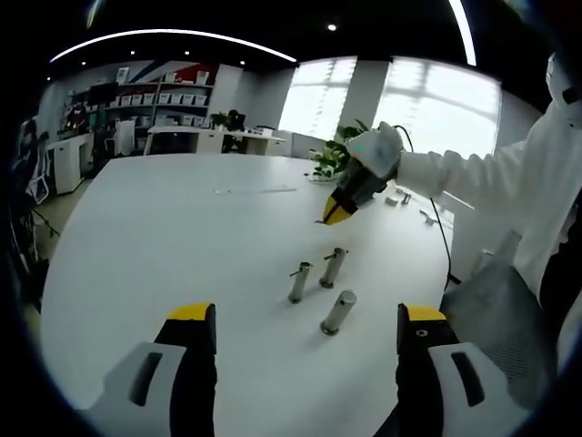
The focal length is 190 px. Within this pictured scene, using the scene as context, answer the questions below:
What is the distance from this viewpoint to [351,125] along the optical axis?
108.21 inches

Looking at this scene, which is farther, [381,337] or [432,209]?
[432,209]

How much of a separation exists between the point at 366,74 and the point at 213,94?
395.3 centimetres

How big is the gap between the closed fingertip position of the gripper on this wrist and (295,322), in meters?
0.125

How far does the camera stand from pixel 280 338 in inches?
7.63

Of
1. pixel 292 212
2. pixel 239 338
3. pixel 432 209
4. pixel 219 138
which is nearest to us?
pixel 239 338

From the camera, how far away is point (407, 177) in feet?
0.953

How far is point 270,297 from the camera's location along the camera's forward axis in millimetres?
248

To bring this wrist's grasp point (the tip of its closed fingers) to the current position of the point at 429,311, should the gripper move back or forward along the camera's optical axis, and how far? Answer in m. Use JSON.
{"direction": "back", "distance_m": 0.029}

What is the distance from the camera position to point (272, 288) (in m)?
0.263

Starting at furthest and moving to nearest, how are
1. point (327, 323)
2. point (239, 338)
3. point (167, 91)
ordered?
1. point (167, 91)
2. point (327, 323)
3. point (239, 338)

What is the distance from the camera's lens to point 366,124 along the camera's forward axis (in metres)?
2.549

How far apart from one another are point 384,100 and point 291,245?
9.640 feet

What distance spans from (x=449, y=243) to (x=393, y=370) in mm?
724

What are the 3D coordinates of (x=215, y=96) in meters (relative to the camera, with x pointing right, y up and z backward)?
(-2.377, 3.382, -4.016)

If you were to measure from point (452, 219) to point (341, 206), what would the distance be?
4.665 feet

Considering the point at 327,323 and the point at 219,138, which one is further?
the point at 219,138

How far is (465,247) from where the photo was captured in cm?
173.4

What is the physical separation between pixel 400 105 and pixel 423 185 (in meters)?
2.708

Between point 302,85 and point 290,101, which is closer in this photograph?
point 302,85

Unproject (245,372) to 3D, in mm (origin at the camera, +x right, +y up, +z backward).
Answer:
(-58, -151, -143)

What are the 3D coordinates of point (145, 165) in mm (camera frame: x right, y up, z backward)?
(-645, 233, -571)

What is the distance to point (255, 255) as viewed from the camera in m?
0.320

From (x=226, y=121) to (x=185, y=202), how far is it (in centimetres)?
320.4

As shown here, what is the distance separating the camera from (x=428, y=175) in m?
0.269

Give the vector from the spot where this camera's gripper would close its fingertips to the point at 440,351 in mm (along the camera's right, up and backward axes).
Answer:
(55, 3, 64)

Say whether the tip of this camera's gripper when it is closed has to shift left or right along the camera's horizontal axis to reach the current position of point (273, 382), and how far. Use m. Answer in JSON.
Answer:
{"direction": "left", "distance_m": 0.033}
